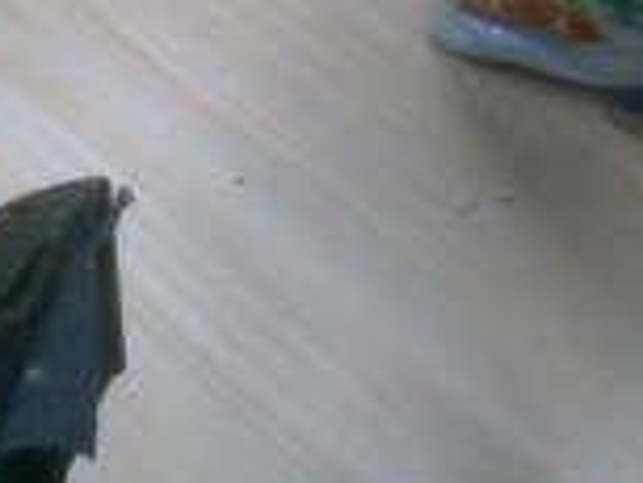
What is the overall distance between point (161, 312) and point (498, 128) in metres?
0.07

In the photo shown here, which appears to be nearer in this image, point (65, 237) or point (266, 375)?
point (65, 237)

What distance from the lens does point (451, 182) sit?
0.16m

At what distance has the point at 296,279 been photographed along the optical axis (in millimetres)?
149

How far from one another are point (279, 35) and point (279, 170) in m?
0.03

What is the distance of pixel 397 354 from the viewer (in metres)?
0.14

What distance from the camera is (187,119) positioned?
0.16 metres

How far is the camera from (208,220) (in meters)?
0.15

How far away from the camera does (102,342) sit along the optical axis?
0.10 meters

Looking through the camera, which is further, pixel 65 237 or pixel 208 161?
pixel 208 161

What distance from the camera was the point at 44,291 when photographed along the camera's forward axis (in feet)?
0.26

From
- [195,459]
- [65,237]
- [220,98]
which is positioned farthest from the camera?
[220,98]

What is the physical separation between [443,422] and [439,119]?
0.06m

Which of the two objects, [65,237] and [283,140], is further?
[283,140]

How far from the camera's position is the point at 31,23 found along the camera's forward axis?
0.17 m

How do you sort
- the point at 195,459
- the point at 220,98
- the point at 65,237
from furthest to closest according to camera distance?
the point at 220,98 → the point at 195,459 → the point at 65,237

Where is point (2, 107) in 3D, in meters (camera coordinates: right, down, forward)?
(-0.057, -0.024, 0.163)

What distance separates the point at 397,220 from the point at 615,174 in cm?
4.1

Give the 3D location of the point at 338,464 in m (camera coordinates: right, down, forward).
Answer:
(0.003, 0.032, 0.136)

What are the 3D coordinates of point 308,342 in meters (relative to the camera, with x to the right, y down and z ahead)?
(-0.002, 0.015, 0.144)

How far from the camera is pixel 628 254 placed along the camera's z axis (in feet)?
0.50

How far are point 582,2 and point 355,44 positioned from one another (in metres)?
0.05
